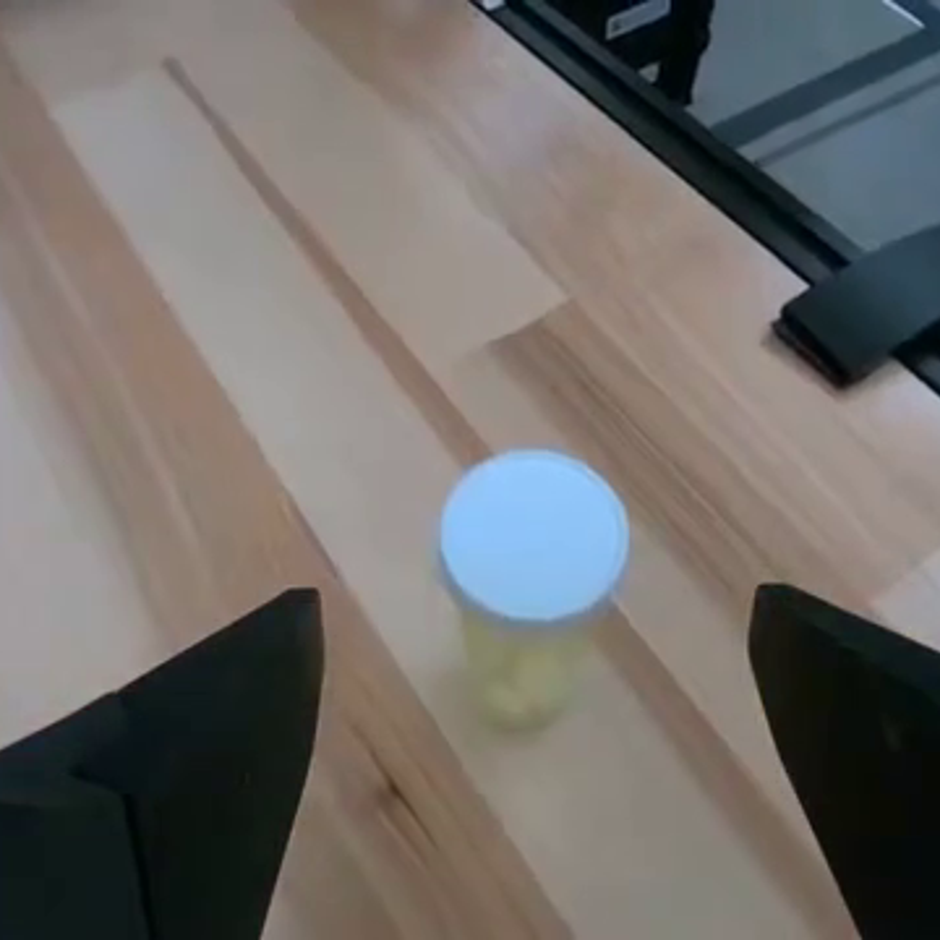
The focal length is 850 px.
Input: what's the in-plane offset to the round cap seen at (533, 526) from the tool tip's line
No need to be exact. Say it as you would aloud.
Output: Zero centimetres left / one centimetre up.
